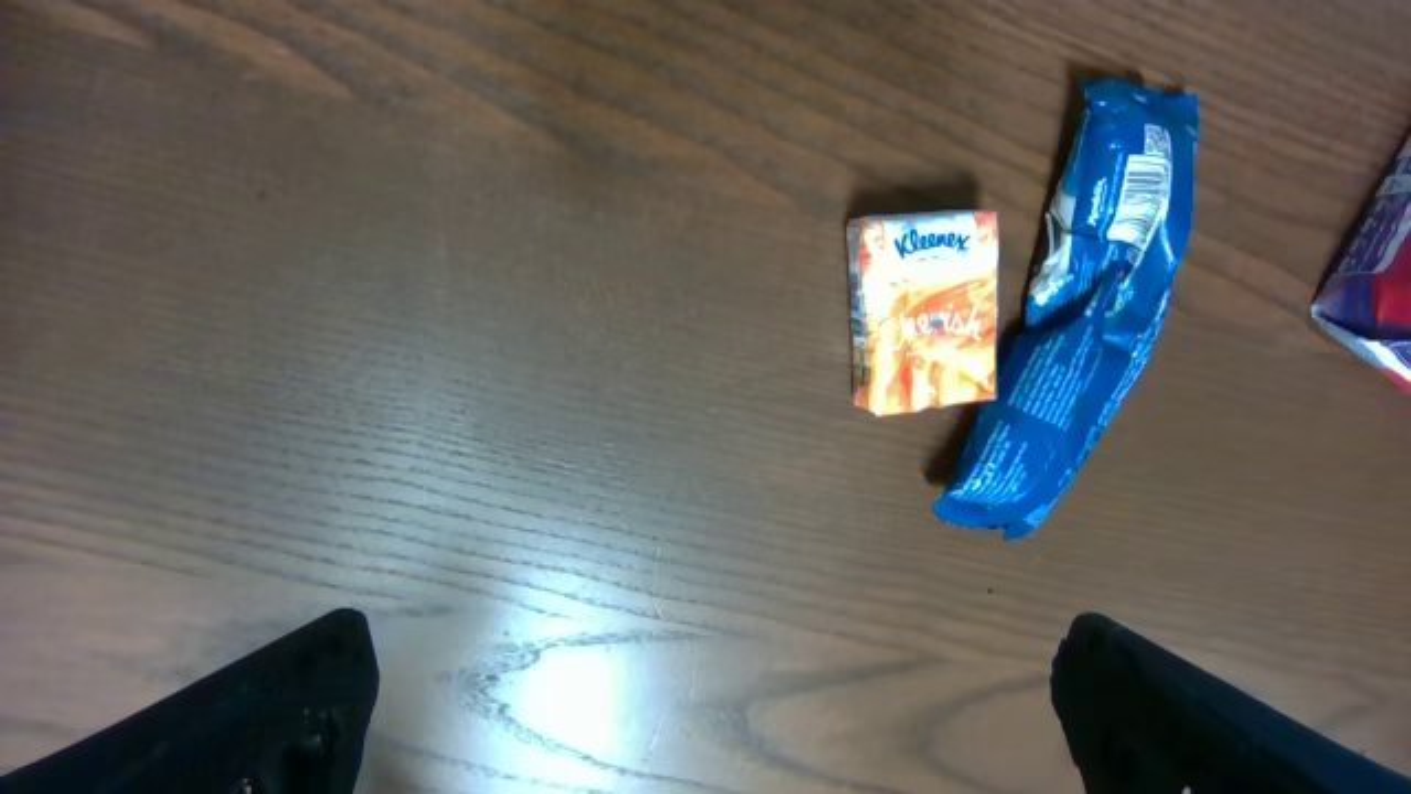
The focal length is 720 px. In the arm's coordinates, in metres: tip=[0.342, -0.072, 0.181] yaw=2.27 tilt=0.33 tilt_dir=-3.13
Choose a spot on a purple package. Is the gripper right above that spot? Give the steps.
Purple package: at (1363, 296)
Spot straight below the gripper: (601, 389)
Offset right in the picture ≈ 0.340 m
Offset up in the picture ≈ 0.037 m
Picture right, in the arm's axes = (cos(yaw), sin(yaw)) = (cos(2.27), sin(2.27)) = (-0.644, 0.765)
Picture up, in the arm's axes = (-sin(yaw), cos(yaw)) = (-0.765, -0.644)
Move = offset right * picture right + offset up * picture up = 0.340 * (-0.644, 0.765) + 0.037 * (-0.765, -0.644) = (-0.247, 0.236) m
Target = tip + move = (0.342, -0.072) + (-0.247, 0.236) = (0.095, 0.164) m
Length of the move = sqrt((-0.247)^2 + 0.236^2) = 0.342 m
Lined up (within 0.02 m)? 0.342 >= 0.02, so no
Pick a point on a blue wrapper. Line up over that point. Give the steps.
Blue wrapper: at (1118, 210)
Spot straight below the gripper: (601, 389)
Offset right in the picture ≈ 0.196 m
Offset up in the picture ≈ 0.070 m
Picture right, in the arm's axes = (cos(yaw), sin(yaw)) = (cos(2.27), sin(2.27)) = (-0.644, 0.765)
Picture up, in the arm's axes = (-sin(yaw), cos(yaw)) = (-0.765, -0.644)
Move = offset right * picture right + offset up * picture up = 0.196 * (-0.644, 0.765) + 0.070 * (-0.765, -0.644) = (-0.180, 0.105) m
Target = tip + move = (0.342, -0.072) + (-0.180, 0.105) = (0.162, 0.033) m
Length of the move = sqrt((-0.180)^2 + 0.105^2) = 0.208 m
Lined up to begin with (within 0.02 m)? 0.208 >= 0.02, so no
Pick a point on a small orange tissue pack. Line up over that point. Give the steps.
Small orange tissue pack: at (922, 256)
Spot straight below the gripper: (601, 389)
Offset right in the picture ≈ 0.115 m
Offset up in the picture ≈ 0.052 m
Picture right, in the arm's axes = (cos(yaw), sin(yaw)) = (cos(2.27), sin(2.27)) = (-0.644, 0.765)
Picture up, in the arm's axes = (-sin(yaw), cos(yaw)) = (-0.765, -0.644)
Move = offset right * picture right + offset up * picture up = 0.115 * (-0.644, 0.765) + 0.052 * (-0.765, -0.644) = (-0.114, 0.054) m
Target = tip + move = (0.342, -0.072) + (-0.114, 0.054) = (0.228, -0.018) m
Length of the move = sqrt((-0.114)^2 + 0.054^2) = 0.126 m
Lined up to begin with (within 0.02 m)? 0.126 >= 0.02, so no
